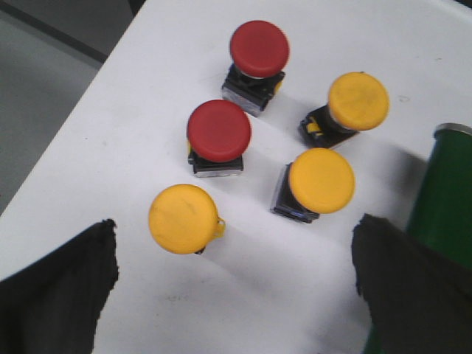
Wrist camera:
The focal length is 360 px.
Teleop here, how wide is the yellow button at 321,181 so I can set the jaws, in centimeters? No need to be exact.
Approximately 4 centimeters.
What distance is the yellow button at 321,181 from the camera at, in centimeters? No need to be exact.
Approximately 21 centimeters.
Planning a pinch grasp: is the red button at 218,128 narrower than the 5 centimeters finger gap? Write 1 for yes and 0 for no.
1
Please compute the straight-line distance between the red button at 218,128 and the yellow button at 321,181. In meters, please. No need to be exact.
Approximately 0.07 meters.
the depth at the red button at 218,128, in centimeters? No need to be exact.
Approximately 21 centimeters.
